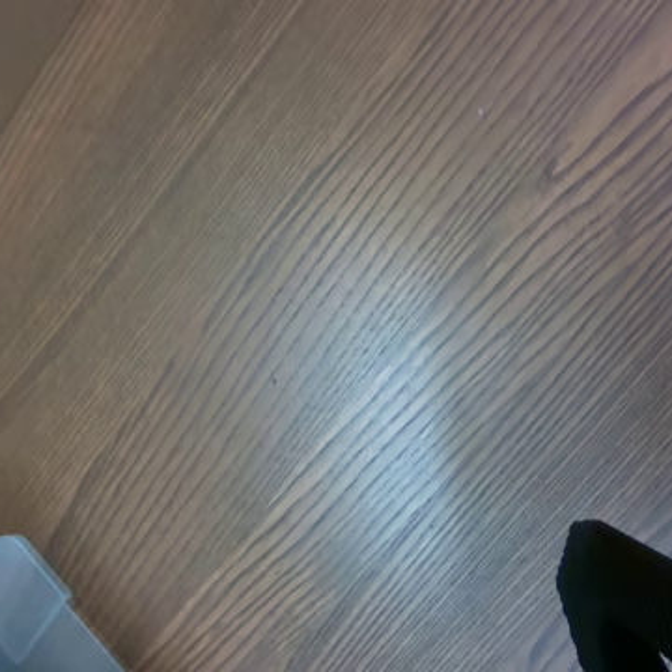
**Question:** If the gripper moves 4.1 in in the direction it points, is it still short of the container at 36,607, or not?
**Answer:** Yes

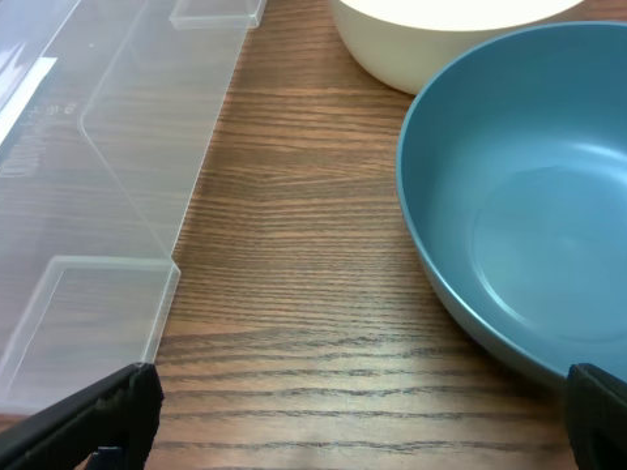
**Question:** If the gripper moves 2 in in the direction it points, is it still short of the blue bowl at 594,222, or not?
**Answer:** Yes

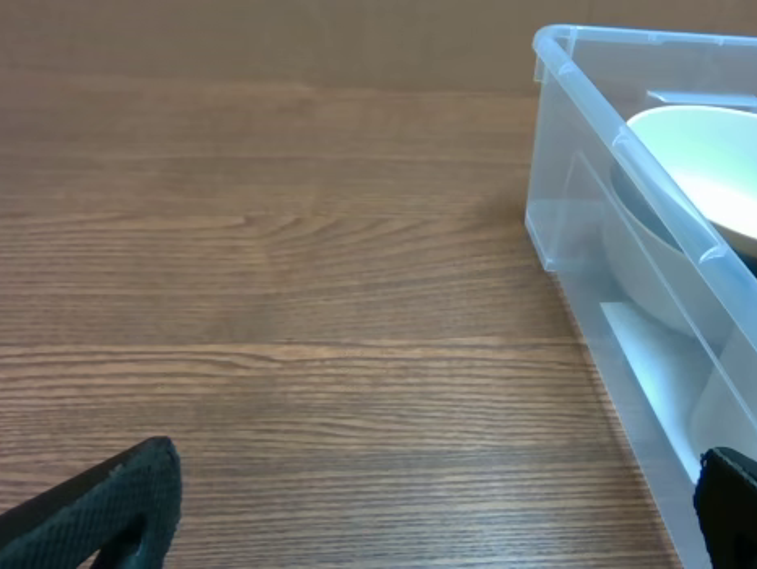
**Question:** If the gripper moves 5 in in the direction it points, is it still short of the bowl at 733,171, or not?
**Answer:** Yes

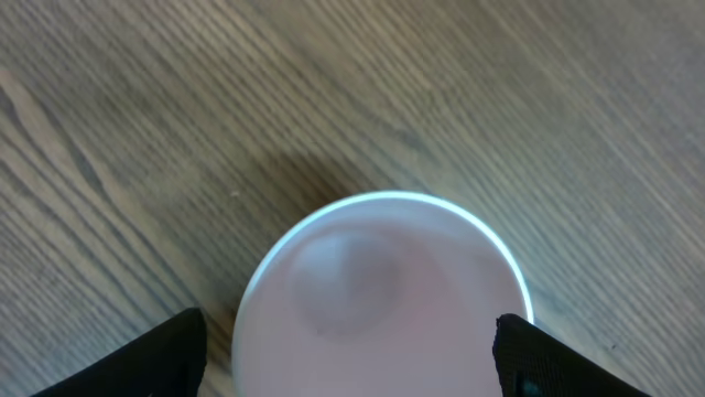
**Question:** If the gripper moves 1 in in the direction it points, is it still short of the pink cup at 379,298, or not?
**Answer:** Yes

